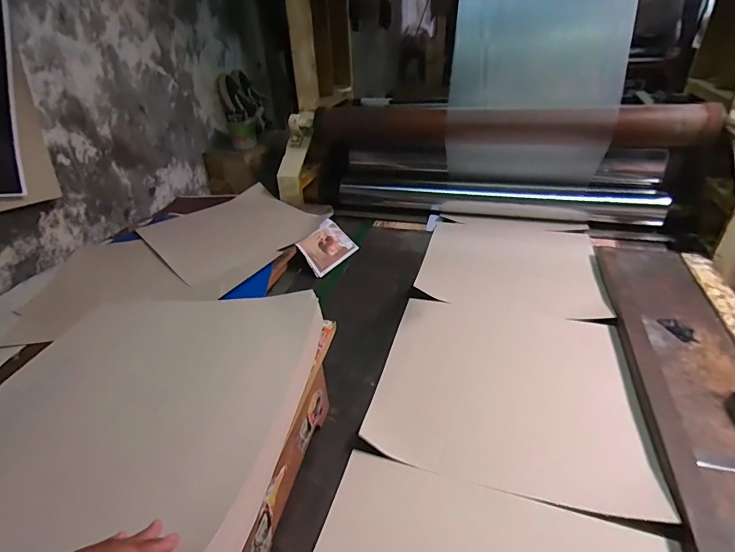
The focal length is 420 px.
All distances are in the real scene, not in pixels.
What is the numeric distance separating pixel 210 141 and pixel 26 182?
0.75 m

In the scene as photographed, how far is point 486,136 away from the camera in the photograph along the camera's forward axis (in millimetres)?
1264

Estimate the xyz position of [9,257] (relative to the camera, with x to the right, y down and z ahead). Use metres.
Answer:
(-0.888, -0.045, 0.989)

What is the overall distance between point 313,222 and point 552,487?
85.0 centimetres

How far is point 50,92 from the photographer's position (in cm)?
97.6

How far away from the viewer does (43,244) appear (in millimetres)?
1058

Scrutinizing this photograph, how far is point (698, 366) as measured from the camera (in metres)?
0.83

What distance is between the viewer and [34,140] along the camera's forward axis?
948 millimetres

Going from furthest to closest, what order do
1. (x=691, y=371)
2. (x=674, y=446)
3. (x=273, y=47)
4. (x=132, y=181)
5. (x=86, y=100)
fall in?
(x=273, y=47) → (x=132, y=181) → (x=86, y=100) → (x=691, y=371) → (x=674, y=446)

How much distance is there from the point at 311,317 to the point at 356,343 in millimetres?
291

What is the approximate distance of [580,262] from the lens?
3.801ft

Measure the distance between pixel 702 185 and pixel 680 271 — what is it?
1.023 feet

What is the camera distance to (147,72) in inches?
50.05

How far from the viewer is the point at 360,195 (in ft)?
4.91

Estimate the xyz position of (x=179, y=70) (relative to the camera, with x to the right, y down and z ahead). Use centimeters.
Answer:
(-64.7, -70.2, 139.8)

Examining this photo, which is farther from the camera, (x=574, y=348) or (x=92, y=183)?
(x=92, y=183)

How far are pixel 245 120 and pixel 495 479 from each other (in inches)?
57.74

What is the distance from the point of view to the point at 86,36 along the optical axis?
107.4 cm

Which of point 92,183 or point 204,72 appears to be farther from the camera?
point 204,72

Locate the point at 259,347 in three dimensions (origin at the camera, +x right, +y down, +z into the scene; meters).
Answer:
(-0.182, 0.121, 0.688)

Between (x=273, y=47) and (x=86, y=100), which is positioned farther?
(x=273, y=47)

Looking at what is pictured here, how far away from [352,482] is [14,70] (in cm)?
108.0

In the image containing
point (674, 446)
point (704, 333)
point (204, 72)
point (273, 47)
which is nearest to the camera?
point (674, 446)
